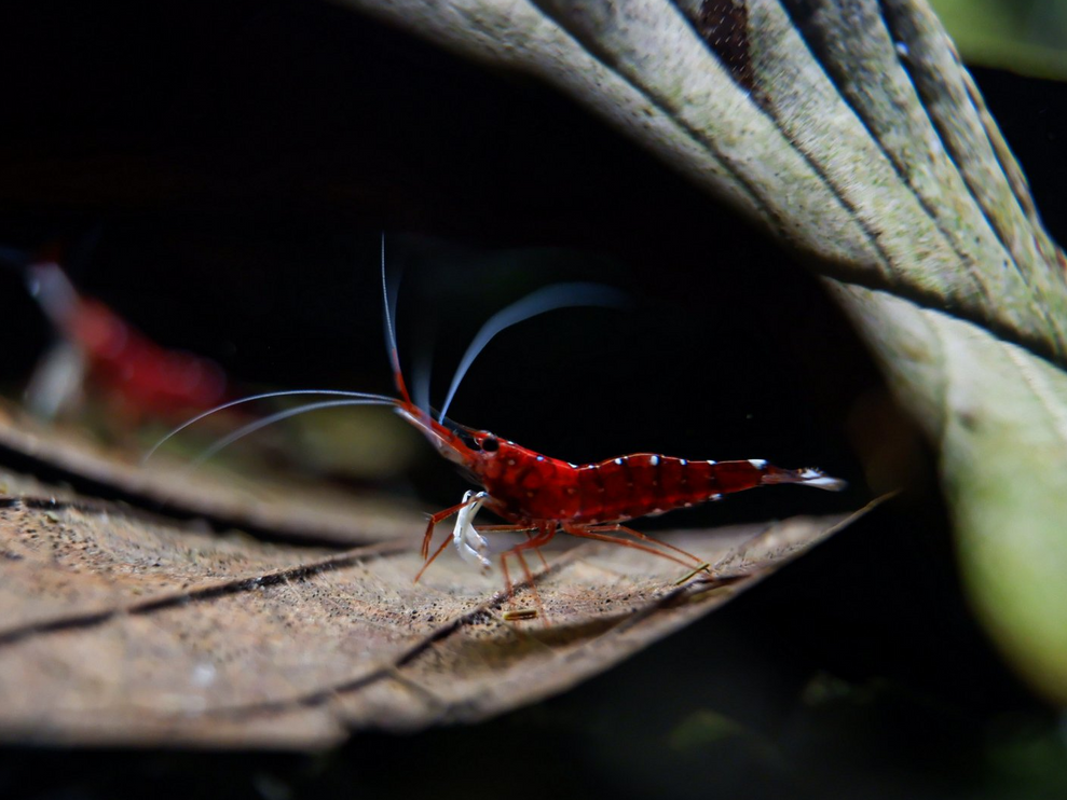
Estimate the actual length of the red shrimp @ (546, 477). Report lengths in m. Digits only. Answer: 0.030
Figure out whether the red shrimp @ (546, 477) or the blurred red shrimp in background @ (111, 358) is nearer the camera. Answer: red shrimp
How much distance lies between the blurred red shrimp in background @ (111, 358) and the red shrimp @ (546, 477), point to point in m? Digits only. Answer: 0.038
